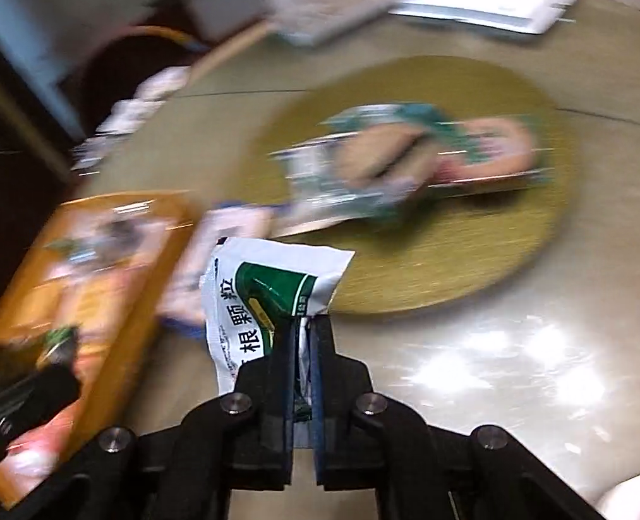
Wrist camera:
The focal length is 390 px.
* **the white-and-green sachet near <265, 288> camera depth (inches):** 5.4
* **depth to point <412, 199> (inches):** 10.3
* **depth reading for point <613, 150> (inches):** 10.5
